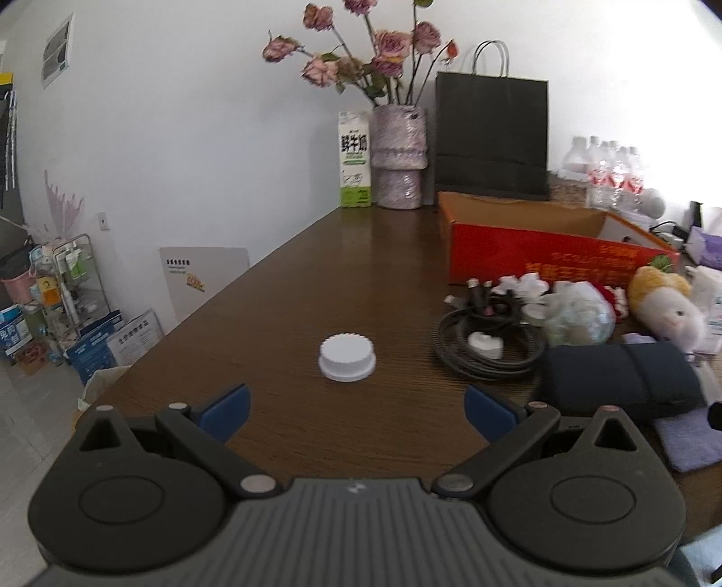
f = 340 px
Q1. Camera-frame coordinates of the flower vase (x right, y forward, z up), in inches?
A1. (3.7, 27.1, 12.2)

